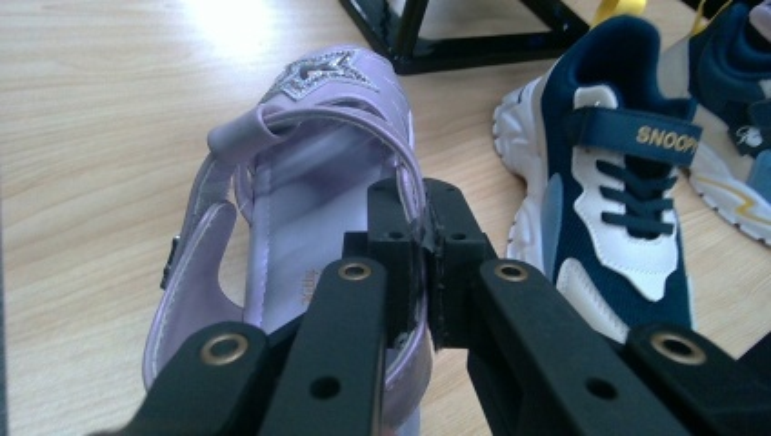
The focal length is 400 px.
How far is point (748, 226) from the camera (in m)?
0.304
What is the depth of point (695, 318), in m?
0.251
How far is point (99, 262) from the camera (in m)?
0.185
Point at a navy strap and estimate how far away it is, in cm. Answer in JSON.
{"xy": [646, 135], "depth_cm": 18.9}
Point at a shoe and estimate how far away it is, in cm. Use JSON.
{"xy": [595, 138], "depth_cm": 19.5}
